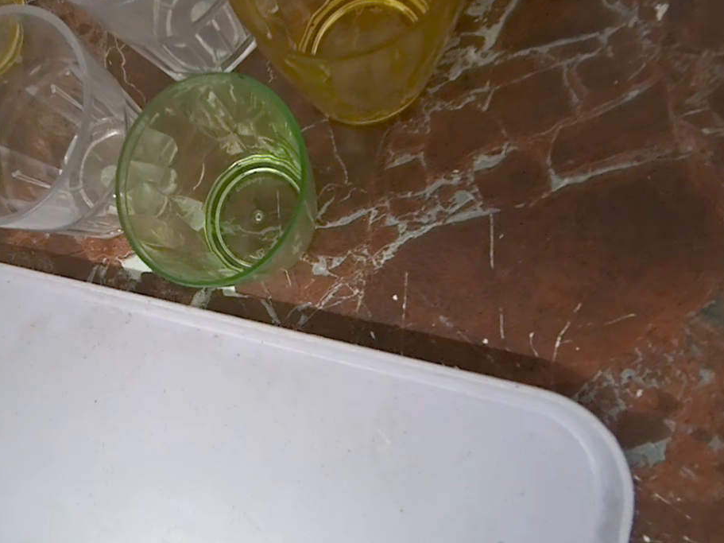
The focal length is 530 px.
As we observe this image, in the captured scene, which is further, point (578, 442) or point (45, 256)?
point (45, 256)

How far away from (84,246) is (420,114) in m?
0.185

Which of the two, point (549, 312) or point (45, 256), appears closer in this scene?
point (549, 312)

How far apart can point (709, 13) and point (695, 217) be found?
7.7cm

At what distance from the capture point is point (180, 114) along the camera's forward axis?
203mm

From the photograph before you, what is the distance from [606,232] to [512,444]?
3.53 inches

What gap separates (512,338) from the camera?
250 millimetres

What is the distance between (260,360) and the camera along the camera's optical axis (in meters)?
0.254

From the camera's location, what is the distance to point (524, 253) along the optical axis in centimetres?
25.3

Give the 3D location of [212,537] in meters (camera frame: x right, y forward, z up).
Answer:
(-0.073, 0.248, -0.119)

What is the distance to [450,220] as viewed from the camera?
0.256 m

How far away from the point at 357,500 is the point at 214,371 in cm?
8.5

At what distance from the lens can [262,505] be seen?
248 mm

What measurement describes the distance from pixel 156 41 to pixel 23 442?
210 mm

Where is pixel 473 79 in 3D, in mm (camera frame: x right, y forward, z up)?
(46, 261, 80)

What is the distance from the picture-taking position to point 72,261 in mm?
270

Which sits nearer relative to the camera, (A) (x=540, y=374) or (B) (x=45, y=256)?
(A) (x=540, y=374)

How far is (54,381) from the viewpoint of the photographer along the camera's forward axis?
262mm

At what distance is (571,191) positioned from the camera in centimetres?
25.4

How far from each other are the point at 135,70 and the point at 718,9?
26.1cm

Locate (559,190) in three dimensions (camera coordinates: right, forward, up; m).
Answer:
(0.078, 0.254, 0.032)
